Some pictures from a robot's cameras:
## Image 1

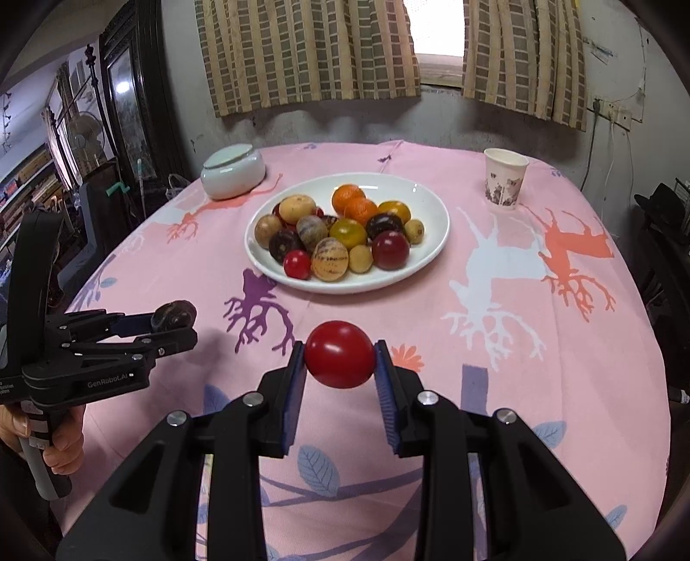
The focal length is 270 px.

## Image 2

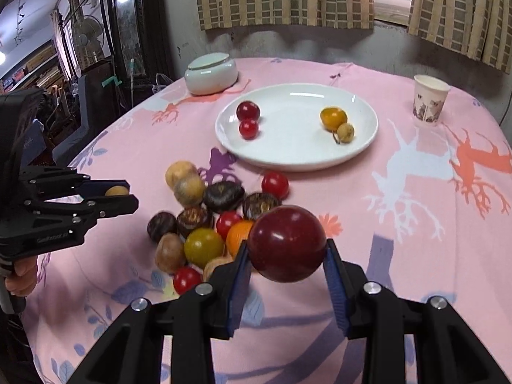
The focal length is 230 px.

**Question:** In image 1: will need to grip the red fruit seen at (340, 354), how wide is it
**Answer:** 3.1 centimeters

